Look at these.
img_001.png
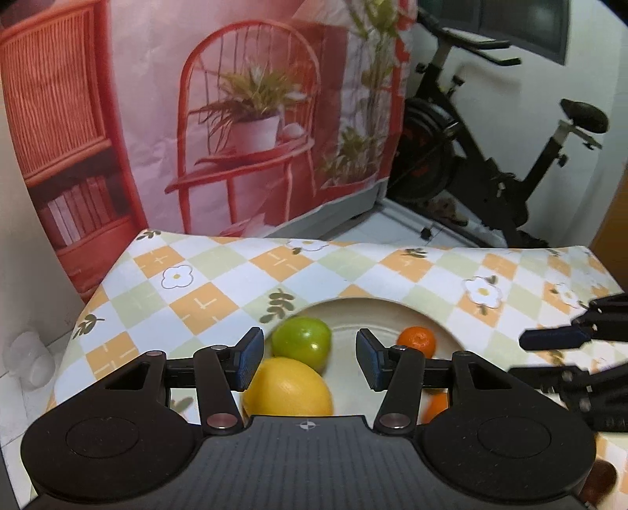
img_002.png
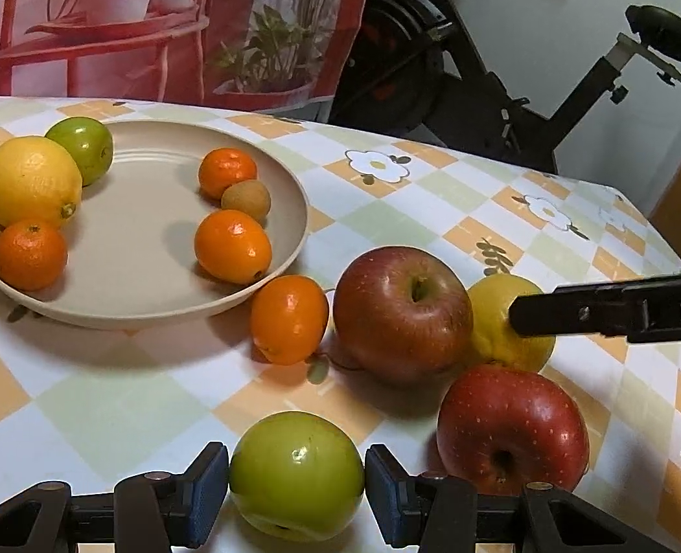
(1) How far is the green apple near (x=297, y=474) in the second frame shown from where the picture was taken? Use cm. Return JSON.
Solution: {"result_cm": 12.9}
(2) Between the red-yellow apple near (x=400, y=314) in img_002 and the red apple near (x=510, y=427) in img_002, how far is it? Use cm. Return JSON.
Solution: {"result_cm": 6.5}
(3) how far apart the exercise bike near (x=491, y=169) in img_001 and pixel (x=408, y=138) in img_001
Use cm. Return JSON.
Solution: {"result_cm": 42.6}
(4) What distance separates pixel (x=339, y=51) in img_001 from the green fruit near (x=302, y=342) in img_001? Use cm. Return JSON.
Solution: {"result_cm": 82.4}
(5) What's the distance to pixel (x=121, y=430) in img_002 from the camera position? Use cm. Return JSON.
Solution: {"result_cm": 17.7}
